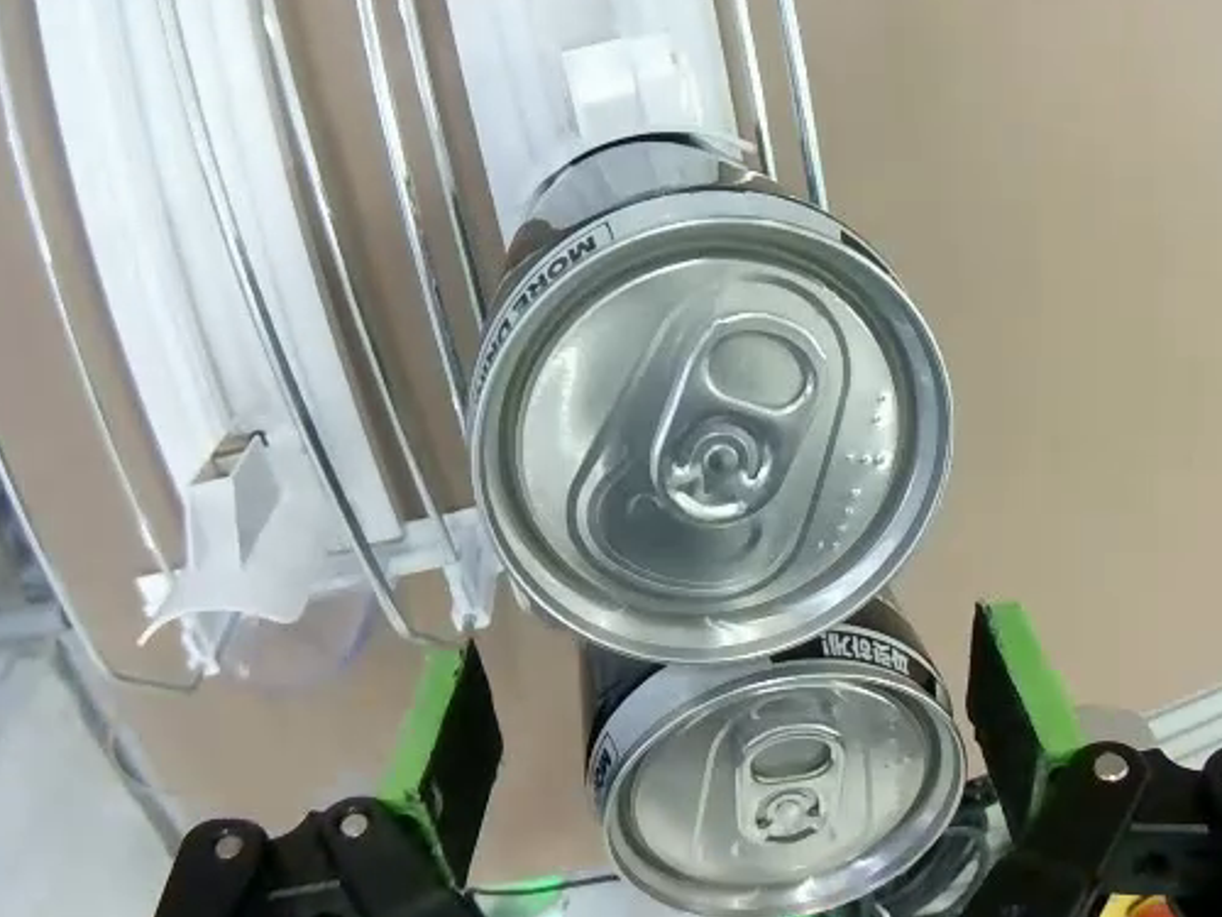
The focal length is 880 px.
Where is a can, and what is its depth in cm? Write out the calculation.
Location: (714, 387)
Endpoints: (547, 613), (836, 221)
Size in the image = sqrt((836 - 547)^2 + (613 - 221)^2) = 487 px
Real size: about 5.5 cm
Distance = focal length * real size / size in the image = 880 * 5.5 / 487 = 9.9 cm
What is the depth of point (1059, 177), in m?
0.24
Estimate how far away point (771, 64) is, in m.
0.22
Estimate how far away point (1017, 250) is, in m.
0.25
